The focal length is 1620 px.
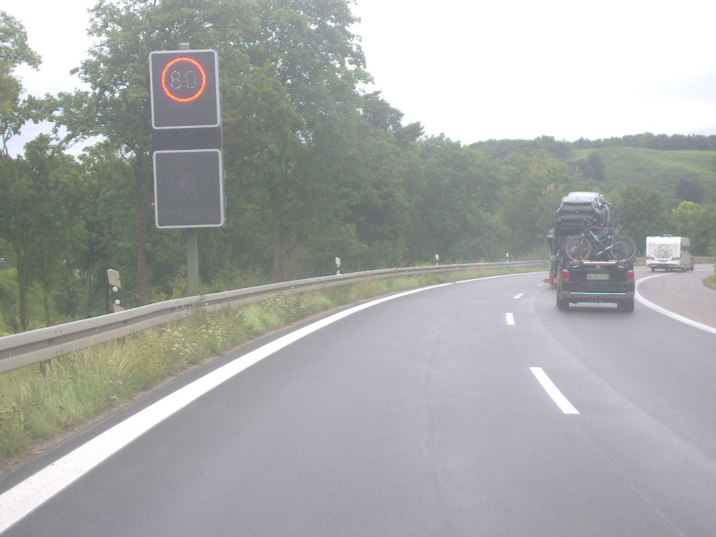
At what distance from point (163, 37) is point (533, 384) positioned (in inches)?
824

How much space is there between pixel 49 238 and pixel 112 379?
5668 cm

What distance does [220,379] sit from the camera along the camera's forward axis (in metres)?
18.5

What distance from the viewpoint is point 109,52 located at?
37598 mm

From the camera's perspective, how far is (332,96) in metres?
63.3

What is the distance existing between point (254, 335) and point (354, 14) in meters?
43.6

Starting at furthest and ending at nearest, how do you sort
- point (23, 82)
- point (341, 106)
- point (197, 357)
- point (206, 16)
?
point (341, 106) > point (23, 82) > point (206, 16) > point (197, 357)

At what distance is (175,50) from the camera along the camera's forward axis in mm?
37163

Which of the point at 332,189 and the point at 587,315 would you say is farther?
the point at 332,189

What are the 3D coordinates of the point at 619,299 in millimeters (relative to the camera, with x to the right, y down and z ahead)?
(6314, 738, 39016)

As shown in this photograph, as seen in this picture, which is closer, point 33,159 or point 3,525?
point 3,525

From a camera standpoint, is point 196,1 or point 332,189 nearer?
point 196,1

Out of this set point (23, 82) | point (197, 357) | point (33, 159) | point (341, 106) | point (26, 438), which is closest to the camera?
point (26, 438)

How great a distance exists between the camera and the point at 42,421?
40.7 ft

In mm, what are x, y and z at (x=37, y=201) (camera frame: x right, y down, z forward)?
(-13799, -2867, 69781)

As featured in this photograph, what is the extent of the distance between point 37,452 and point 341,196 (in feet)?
187

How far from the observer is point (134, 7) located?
38890 mm

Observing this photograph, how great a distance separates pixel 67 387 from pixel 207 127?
19.5 m

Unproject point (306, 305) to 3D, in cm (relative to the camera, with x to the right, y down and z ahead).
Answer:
(-100, 70, 3132)

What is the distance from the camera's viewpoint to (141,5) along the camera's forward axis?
39234mm

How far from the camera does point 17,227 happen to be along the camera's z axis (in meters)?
69.2

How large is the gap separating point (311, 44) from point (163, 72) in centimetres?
3357

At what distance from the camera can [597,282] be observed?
39.0 meters
